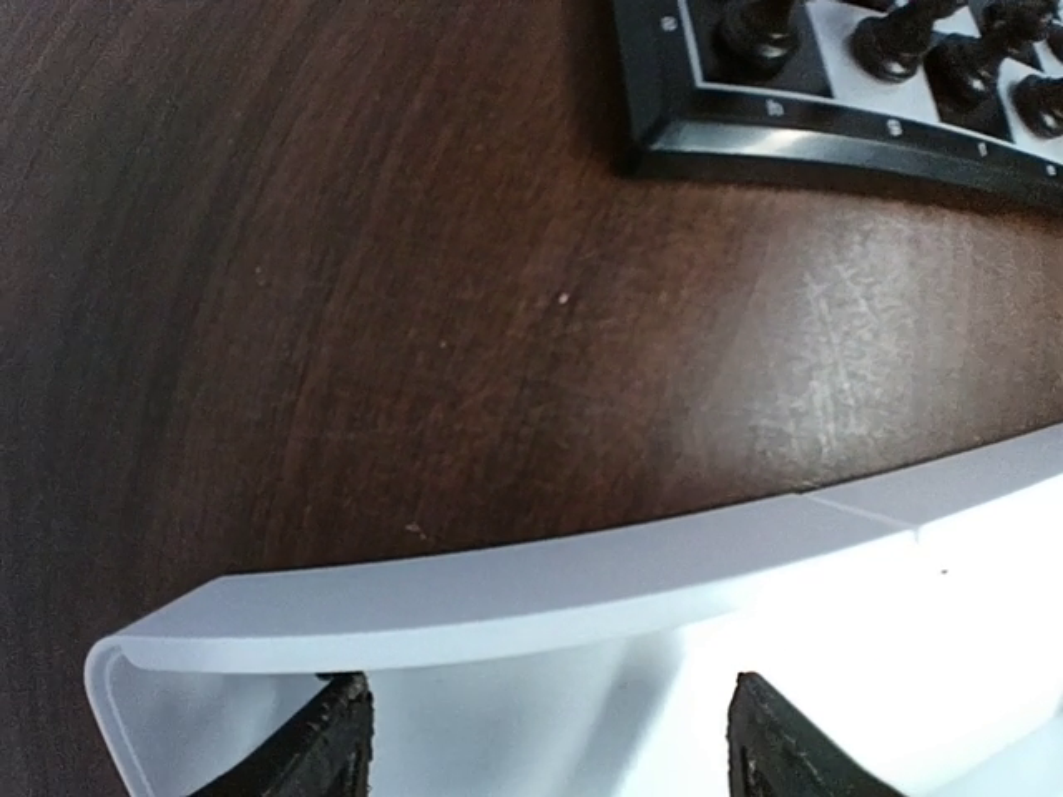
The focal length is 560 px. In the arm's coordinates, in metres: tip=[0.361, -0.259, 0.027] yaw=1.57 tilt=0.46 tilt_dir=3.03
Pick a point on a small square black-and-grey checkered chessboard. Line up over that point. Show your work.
Small square black-and-grey checkered chessboard: pixel (831, 136)
Where the gripper would land: (548, 676)
Error right in the image ≈ 0.059 m
Error up in the image ≈ 0.112 m
Image right, in the arm's axes = (cos(yaw), sin(yaw)) = (cos(1.57), sin(1.57)) = (0.001, 1.000)
Image up, in the arm's axes = (-sin(yaw), cos(yaw)) = (-1.000, 0.001)
Move = error right × image right + error up × image up = 0.059 × (0.001, 1.000) + 0.112 × (-1.000, 0.001) = (-0.112, 0.059) m
Target = tip + move = (0.361, -0.259) + (-0.112, 0.059) = (0.249, -0.200) m
Length of the move = √((-0.112)² + 0.059²) = 0.127 m
Already lined up (within 0.02 m)? 0.127 ≥ 0.02, so no
